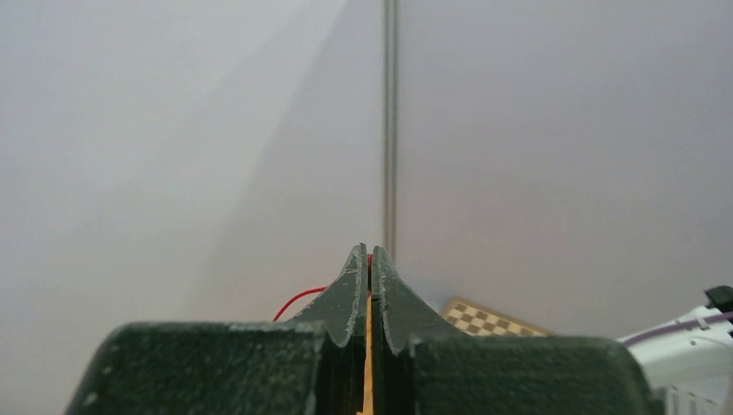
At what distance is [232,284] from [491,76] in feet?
2.233

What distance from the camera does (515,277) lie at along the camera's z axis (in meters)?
0.952

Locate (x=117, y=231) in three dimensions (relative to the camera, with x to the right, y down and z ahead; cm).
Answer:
(-35.5, 2.8, 51.5)

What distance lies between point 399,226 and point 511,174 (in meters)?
0.367

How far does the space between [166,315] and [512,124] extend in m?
0.766

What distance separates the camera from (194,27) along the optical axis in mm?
532

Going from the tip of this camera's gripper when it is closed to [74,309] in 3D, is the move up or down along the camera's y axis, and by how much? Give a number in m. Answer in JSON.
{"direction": "down", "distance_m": 0.113}

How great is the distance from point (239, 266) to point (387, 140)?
506 mm

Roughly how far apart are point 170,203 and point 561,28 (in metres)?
0.757

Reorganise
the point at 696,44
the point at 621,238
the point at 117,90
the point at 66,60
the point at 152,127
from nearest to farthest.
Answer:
1. the point at 66,60
2. the point at 117,90
3. the point at 152,127
4. the point at 696,44
5. the point at 621,238

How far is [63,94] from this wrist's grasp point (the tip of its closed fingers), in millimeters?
483

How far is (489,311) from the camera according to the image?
1.023 m

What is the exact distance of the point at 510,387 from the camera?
0.102ft

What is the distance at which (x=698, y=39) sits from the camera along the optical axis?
1.978 feet

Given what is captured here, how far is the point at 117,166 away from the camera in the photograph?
19.56 inches

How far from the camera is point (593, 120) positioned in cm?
72.9

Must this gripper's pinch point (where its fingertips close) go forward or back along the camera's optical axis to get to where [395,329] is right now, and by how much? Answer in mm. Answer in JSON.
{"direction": "back", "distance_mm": 77}

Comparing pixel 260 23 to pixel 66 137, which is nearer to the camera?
pixel 66 137

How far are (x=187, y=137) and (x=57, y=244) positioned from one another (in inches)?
8.54

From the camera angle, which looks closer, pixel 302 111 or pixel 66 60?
pixel 66 60

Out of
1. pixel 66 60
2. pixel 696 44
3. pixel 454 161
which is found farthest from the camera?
pixel 454 161

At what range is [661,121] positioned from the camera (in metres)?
0.668

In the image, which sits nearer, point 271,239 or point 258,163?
point 258,163

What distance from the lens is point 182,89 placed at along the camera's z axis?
0.542m

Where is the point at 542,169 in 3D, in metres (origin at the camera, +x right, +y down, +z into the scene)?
(0.372, -0.090, 0.819)

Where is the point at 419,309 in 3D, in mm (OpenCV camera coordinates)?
(11, 23, 86)

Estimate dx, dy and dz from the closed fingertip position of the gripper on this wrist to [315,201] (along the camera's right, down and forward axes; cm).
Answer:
(-12.7, -3.8, 69.2)
